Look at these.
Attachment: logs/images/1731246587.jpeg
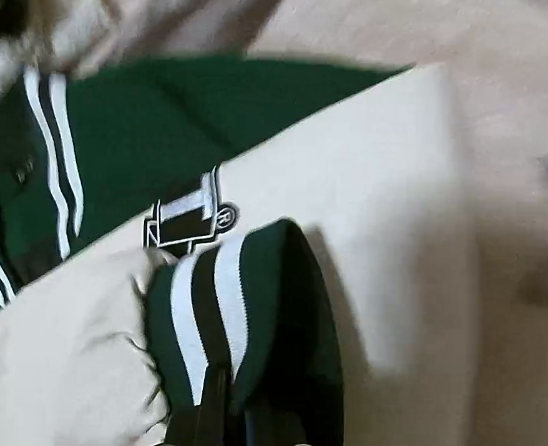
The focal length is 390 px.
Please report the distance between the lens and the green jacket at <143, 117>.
17 cm.

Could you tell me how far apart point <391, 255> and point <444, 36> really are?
9 cm.

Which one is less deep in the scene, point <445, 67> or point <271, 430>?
Point <271, 430>.

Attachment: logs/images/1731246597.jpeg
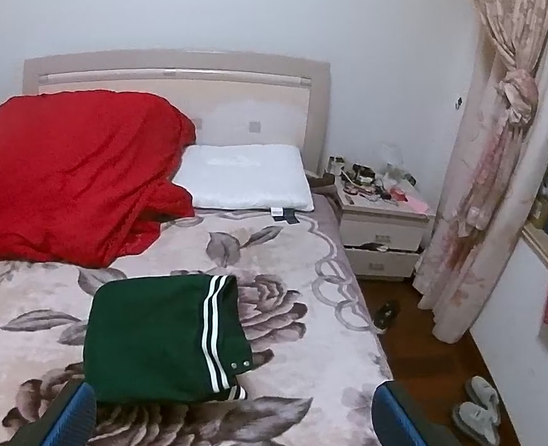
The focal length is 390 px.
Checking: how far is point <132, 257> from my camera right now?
109 cm.

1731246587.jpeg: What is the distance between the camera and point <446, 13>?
14 cm.

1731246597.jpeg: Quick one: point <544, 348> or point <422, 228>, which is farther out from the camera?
Point <422, 228>.

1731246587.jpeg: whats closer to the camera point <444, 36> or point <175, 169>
Point <444, 36>.

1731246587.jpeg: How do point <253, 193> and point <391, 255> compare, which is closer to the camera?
Point <391, 255>.

